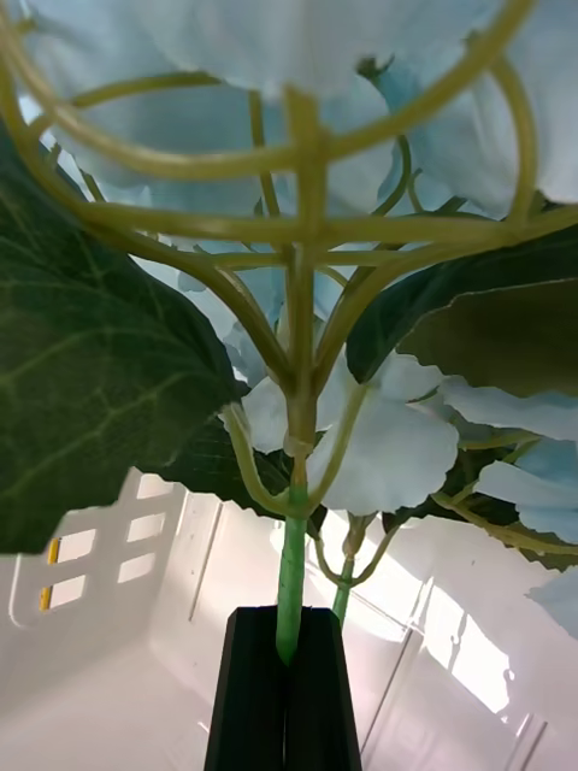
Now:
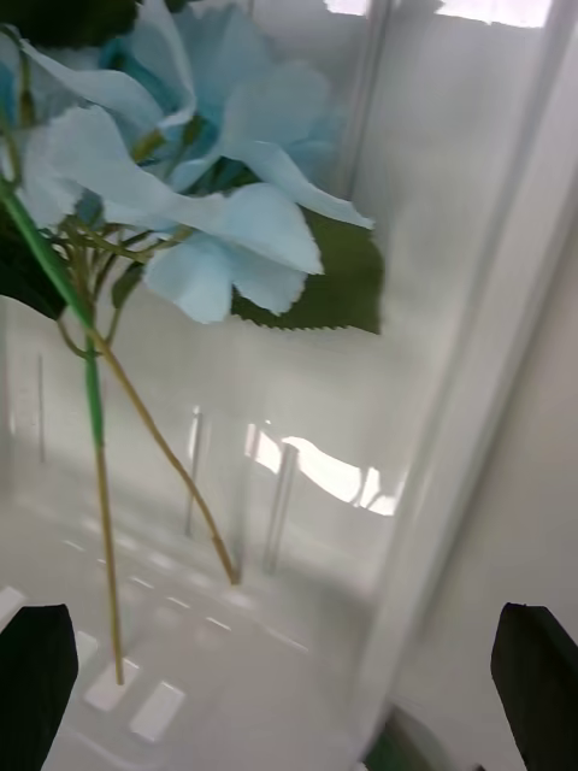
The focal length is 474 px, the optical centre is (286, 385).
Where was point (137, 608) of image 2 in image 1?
out of view
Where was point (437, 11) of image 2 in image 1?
out of view
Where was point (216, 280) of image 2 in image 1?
out of view
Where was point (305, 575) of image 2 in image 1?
out of view
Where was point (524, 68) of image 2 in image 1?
out of view
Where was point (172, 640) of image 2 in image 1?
out of view
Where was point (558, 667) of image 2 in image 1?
on the gripper
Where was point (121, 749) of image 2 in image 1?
out of view
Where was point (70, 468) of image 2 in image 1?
[222, 634]
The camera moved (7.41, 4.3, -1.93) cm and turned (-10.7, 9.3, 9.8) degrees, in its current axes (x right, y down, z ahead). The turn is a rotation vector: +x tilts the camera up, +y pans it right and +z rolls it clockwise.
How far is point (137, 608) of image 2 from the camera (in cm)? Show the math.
Match in image 1: out of view, so can't triangulate
Depth ≈ 25.2 cm
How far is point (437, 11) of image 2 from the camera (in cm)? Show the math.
Match in image 1: out of view, so can't triangulate
Depth ≈ 15.1 cm
